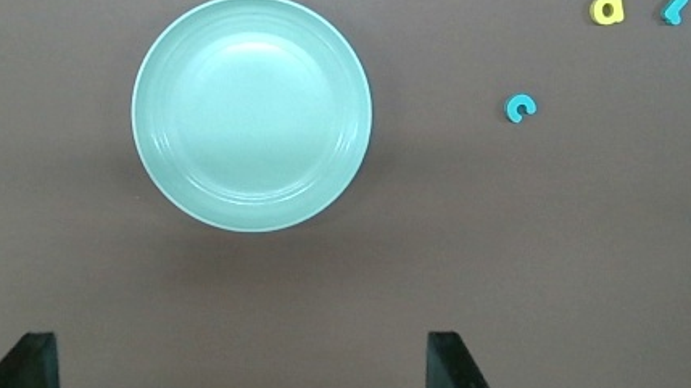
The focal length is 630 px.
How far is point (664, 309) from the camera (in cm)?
56.6
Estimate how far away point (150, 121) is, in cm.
52.0
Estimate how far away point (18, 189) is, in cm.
54.5
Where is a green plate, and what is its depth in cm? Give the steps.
Position in the image: (252, 113)
Edges: (166, 28), (336, 198)
Size in the image = √((336 − 166)² + (198 − 28)²) = 240 px
Physical size ≈ 19.8 cm
Depth = focal length × physical size ÷ size in the image = 630 × 19.8 ÷ 240 = 52.0 cm
